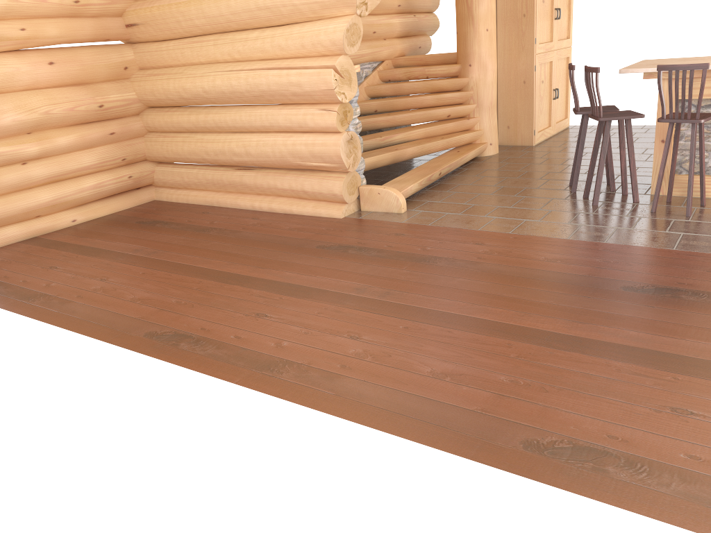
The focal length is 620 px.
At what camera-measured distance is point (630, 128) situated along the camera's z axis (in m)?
5.90

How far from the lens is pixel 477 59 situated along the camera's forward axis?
8.54m

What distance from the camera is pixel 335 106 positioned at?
622 cm

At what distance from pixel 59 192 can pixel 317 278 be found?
390 cm

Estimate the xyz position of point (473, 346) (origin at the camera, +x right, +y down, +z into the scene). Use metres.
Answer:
(0.70, 0.47, 3.64)

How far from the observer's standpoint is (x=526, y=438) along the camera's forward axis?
9.16ft

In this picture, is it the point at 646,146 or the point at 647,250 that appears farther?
the point at 646,146

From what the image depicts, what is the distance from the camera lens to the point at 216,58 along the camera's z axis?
22.8ft

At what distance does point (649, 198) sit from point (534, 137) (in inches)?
134

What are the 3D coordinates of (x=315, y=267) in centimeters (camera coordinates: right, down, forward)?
(-33, 1, 517)

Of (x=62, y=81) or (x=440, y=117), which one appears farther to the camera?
(x=440, y=117)

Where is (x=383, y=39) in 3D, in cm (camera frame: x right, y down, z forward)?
(41, -328, 890)

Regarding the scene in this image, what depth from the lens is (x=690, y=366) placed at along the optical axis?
127 inches

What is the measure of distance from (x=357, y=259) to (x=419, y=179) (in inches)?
84.3

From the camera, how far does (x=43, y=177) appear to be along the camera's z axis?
6.93 m

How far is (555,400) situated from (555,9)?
801 centimetres

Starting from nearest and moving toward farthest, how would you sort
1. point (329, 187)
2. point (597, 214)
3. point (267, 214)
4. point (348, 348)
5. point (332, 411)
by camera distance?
point (332, 411), point (348, 348), point (597, 214), point (329, 187), point (267, 214)

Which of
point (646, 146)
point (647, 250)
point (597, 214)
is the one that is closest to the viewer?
point (647, 250)

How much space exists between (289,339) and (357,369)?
63 centimetres

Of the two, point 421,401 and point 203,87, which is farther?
point 203,87

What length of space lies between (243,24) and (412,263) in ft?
11.2

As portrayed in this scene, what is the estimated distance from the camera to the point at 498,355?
138 inches

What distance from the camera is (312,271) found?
200 inches
